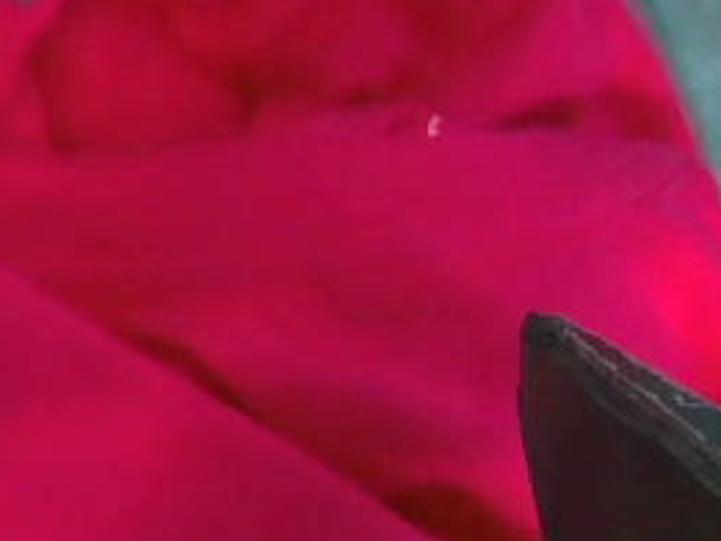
1. Assess if pixel (598, 81) is at a larger distance from the camera than pixel (352, 200). Write 1 for yes and 0 for no.
1
2. How much distance lies between pixel (4, 305) and pixel (598, 81), point to point? Measure in mm. Answer in a sentence.
The real-world distance between pixel (4, 305) and pixel (598, 81) is approximately 135 millimetres.
3. Which one's nearer, pixel (490, 97) or pixel (29, 86)? Answer in a sentence.
In the comparison between pixel (490, 97) and pixel (29, 86), the closer to the camera is pixel (29, 86).
4. What depth does the camera see pixel (4, 305) at? Measure in mm. Answer in a sentence.
In this image, the depth of pixel (4, 305) is roughly 163 millimetres.
5. Depth of pixel (683, 136) from the viewer? Measure in mm. Answer in a sentence.
The picture puts pixel (683, 136) at a depth of 254 millimetres.
6. How far is pixel (606, 500) from me, looking through this camera? Measure in mm. Answer in a sentence.
The picture puts pixel (606, 500) at a depth of 117 millimetres.
